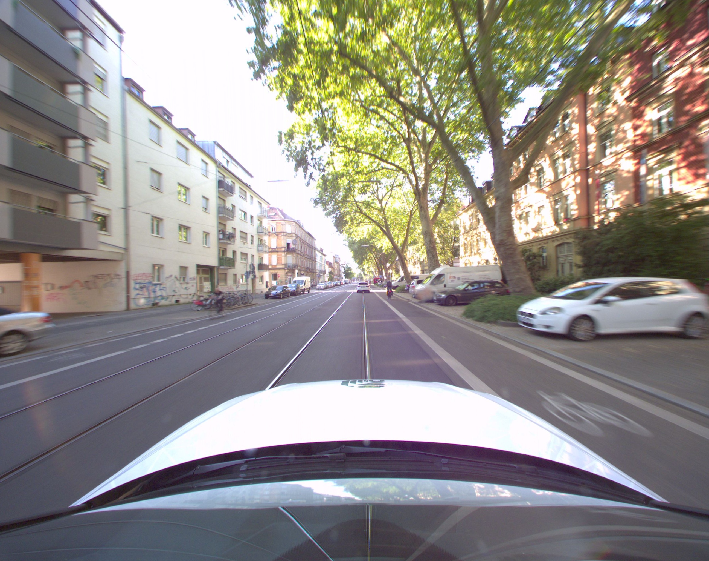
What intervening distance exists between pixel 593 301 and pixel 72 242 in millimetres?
20320

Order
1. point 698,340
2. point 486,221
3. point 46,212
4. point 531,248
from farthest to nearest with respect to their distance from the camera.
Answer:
point 531,248 → point 46,212 → point 486,221 → point 698,340

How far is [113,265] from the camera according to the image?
16.8 meters

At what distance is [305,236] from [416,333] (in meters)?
68.0

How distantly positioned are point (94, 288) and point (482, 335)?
22.2 meters

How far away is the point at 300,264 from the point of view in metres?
65.6

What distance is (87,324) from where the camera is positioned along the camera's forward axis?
38.8 feet

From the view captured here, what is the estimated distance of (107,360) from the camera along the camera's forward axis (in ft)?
19.0

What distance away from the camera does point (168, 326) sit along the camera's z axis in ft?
37.2

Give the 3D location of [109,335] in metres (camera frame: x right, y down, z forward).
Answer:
(-8.94, 1.99, 9.49)

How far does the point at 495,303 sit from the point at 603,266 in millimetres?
11372

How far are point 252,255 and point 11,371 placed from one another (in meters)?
32.6

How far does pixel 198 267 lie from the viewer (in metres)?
24.7

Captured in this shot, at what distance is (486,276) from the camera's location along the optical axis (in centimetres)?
1823

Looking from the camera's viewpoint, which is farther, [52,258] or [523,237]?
[523,237]

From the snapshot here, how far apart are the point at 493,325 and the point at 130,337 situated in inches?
481

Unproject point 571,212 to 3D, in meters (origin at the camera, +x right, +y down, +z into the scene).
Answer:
(16.60, -5.10, 20.79)

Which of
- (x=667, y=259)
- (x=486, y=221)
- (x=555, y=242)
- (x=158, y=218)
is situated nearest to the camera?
(x=486, y=221)

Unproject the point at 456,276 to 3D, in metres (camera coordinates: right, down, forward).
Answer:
(6.69, -0.17, 18.28)

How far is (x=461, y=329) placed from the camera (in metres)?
8.40

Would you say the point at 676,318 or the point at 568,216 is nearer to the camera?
the point at 676,318

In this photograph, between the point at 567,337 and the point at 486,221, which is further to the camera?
the point at 486,221

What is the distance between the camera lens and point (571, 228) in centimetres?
2048
